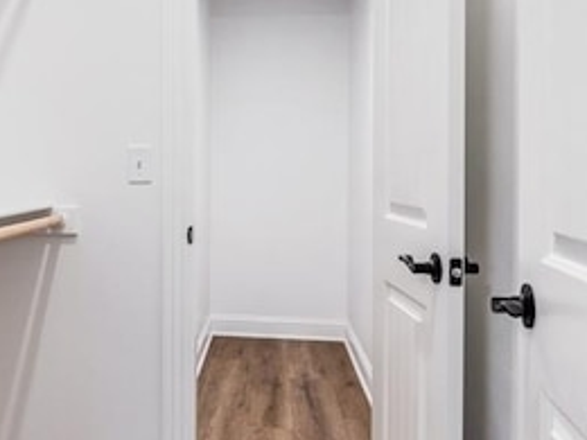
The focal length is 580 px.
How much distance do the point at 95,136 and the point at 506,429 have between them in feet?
4.37

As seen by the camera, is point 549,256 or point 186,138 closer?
point 549,256

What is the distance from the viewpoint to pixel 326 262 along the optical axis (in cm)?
389

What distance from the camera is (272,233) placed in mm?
3868

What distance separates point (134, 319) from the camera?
5.81 feet

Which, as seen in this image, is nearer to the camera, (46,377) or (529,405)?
(529,405)

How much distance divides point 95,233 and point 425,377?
3.37ft

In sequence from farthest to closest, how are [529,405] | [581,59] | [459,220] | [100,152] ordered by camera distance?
1. [100,152]
2. [459,220]
3. [529,405]
4. [581,59]

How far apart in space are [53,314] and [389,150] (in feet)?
3.74

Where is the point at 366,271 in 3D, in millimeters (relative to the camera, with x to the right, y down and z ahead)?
(354, 262, 3148)

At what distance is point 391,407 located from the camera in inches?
65.4

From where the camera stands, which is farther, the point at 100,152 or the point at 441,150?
the point at 100,152

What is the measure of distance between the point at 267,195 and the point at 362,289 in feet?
3.10

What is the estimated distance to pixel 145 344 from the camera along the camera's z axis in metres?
1.77

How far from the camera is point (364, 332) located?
10.6 ft

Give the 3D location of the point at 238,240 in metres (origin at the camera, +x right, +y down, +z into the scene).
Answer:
(-0.40, 0.13, 3.87)

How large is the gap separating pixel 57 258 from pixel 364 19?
2327 millimetres

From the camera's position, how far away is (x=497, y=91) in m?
1.35

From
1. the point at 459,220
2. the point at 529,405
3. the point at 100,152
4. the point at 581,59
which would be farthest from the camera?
the point at 100,152

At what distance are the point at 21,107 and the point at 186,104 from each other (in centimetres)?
52

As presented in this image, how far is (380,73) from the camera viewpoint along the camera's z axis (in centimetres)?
173

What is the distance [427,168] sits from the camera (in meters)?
1.35

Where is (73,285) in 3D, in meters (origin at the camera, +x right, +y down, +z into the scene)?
(-0.71, 0.21, 1.76)
